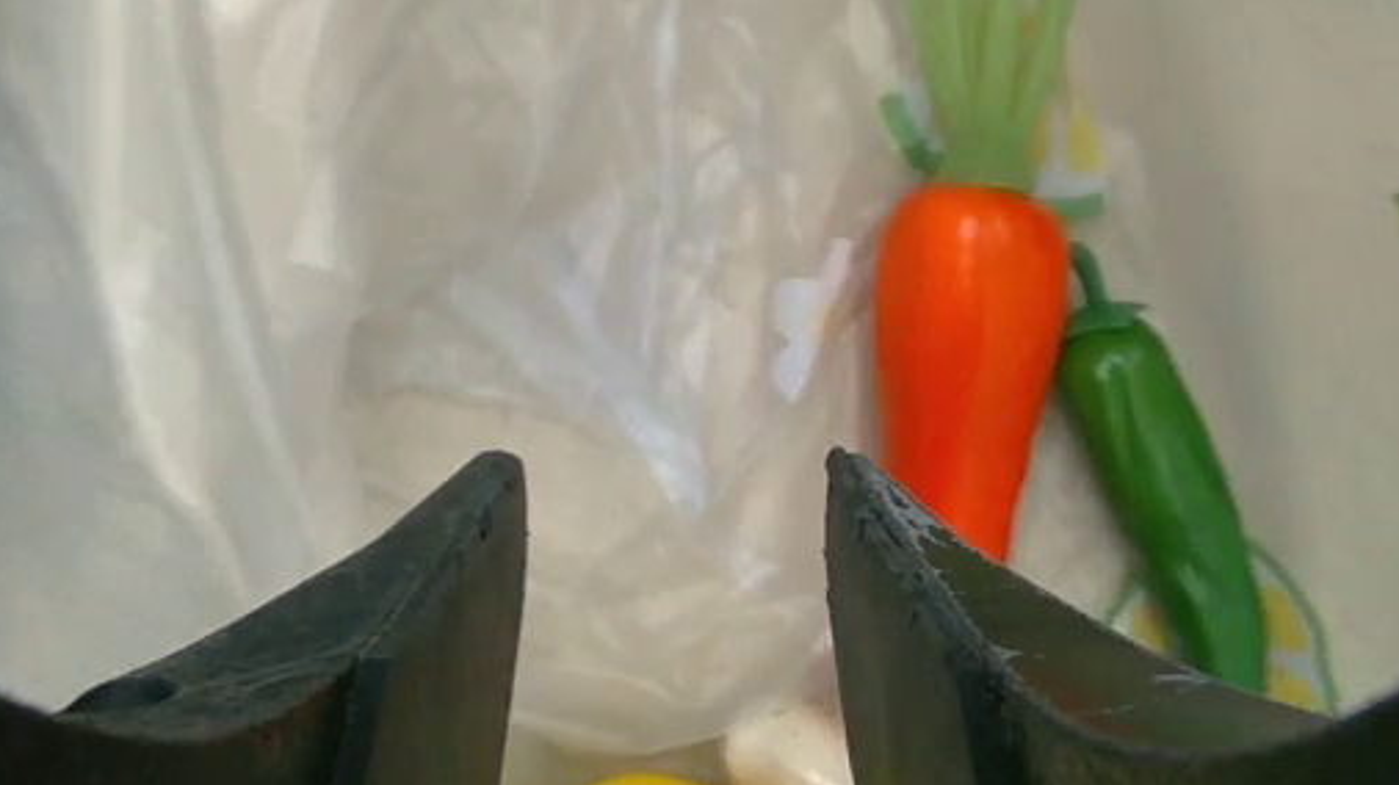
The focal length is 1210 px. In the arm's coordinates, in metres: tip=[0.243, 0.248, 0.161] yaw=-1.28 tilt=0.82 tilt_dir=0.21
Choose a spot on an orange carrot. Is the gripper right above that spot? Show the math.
Orange carrot: at (974, 244)
Spot straight below the gripper: (635, 388)
Gap right in the picture ≈ 0.075 m
Gap up in the picture ≈ 0.034 m
Picture right, in the arm's axes = (cos(yaw), sin(yaw)) = (cos(-1.28), sin(-1.28)) = (0.287, -0.958)
Picture up, in the arm's axes = (-sin(yaw), cos(yaw)) = (0.958, 0.287)
Move = gap right · picture right + gap up · picture up = 0.075 · (0.287, -0.958) + 0.034 · (0.958, 0.287) = (0.054, -0.062) m
Goal = tip + move = (0.243, 0.248) + (0.054, -0.062) = (0.297, 0.186) m
Length of the move = √(0.054² + (-0.062)²) = 0.082 m
Lined up (within 0.02 m)? 0.082 ≥ 0.02, so no
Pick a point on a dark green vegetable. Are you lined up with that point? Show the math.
Dark green vegetable: at (1129, 404)
Spot straight below the gripper: (635, 388)
Gap right in the picture ≈ 0.119 m
Gap up in the picture ≈ -0.004 m
Picture right, in the arm's axes = (cos(yaw), sin(yaw)) = (cos(-1.28), sin(-1.28)) = (0.287, -0.958)
Picture up, in the arm's axes = (-sin(yaw), cos(yaw)) = (0.958, 0.287)
Move = gap right · picture right + gap up · picture up = 0.119 · (0.287, -0.958) + (-0.004) · (0.958, 0.287) = (0.030, -0.115) m
Goal = tip + move = (0.243, 0.248) + (0.030, -0.115) = (0.273, 0.133) m
Length of the move = √(0.030² + (-0.115)²) = 0.119 m
Lined up (within 0.02 m)? 0.119 ≥ 0.02, so no
